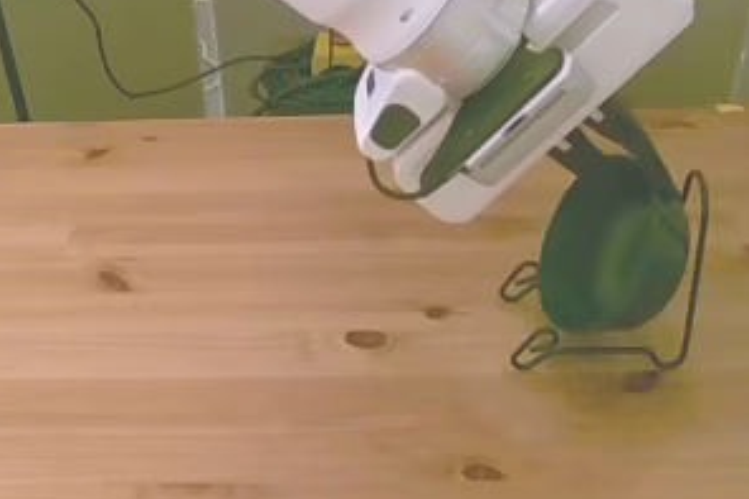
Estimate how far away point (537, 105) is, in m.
0.581
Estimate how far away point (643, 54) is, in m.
0.562
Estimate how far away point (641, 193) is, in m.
0.629
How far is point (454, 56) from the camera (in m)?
0.533
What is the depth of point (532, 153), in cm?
60.1
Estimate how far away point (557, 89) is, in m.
0.575
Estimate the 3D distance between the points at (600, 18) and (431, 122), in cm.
10.9
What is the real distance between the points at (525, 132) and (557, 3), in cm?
8.4
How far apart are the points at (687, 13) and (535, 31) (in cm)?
8.2
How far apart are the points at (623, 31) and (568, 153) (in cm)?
8.8
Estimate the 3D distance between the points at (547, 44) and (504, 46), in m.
0.038
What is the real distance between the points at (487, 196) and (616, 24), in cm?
13.3
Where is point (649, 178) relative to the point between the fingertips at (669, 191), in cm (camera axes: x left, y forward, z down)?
1.9, -1.9, -0.8
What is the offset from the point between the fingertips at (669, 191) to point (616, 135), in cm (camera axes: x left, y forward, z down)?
4.6, -3.9, -3.4
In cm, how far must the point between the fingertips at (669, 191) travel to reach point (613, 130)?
7.3
